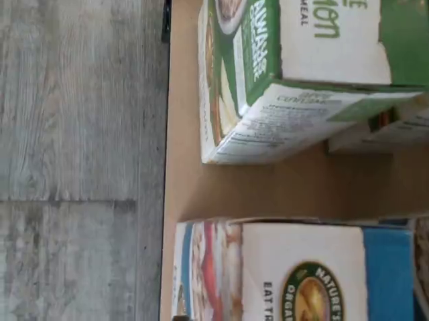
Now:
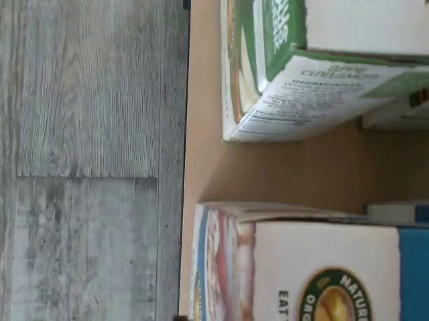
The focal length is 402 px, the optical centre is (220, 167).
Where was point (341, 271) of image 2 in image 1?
[316, 264]
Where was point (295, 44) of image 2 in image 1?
[273, 74]
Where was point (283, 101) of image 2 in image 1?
[261, 124]
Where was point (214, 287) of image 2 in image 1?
[200, 293]
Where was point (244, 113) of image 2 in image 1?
[224, 135]
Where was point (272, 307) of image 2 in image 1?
[258, 297]
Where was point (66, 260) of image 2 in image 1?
[43, 284]
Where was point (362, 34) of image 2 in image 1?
[327, 67]
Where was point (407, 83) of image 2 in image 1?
[366, 108]
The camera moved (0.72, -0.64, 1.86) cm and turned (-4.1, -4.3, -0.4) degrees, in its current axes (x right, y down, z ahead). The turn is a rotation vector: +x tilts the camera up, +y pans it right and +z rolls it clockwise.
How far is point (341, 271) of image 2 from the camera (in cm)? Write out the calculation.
Match in image 1: (316, 264)
Lens distortion: small
Without the rotation = (316, 264) rotated by (4.1, 4.3, 0.4) degrees = (346, 236)
Shift in y = 236 - 271 = -35 px
Pixels from centre = 236 - 167 = 69 px
Depth = (focal length * move down - pixels from centre * move ahead) / shift = (402 * (-0.64) - 69 * 1.86) / (-35) = (-257.28 - 128.34) / (-35) = -385.62 / (-35) = 11.0 cm
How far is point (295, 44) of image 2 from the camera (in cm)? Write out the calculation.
Match in image 1: (273, 74)
Lens distortion: small
Without the rotation = (273, 74) rotated by (4.1, 4.3, 0.4) degrees = (306, 42)
Shift in x = 306 - 295 = 11 px
Pixels from centre = 306 - 220 = 86 px
Depth = (focal length * move right - pixels from centre * move ahead) / shift = (402 * 0.72 - 86 * 1.86) / 11 = (289.44 - 159.96) / 11 = 129.48 / 11 = 11.8 cm
